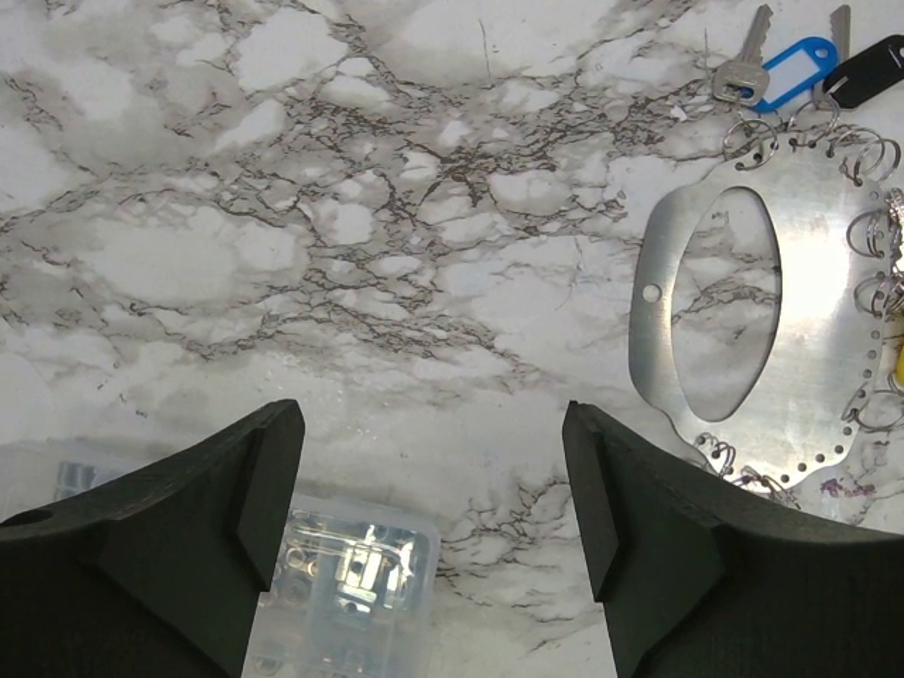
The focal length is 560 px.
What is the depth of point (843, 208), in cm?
26.8
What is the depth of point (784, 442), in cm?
26.5
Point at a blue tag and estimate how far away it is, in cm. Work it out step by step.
Pixel: (814, 52)
Opposite edges: (779, 55), (803, 91)
Size in the image = sqrt((803 - 779)**2 + (91 - 55)**2) = 43 px
Physical size ~ 2.1 cm
Distance from the camera = focal length * physical size / size in the image = 560 * 2.1 / 43 = 27.3 cm
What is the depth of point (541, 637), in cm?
26.7
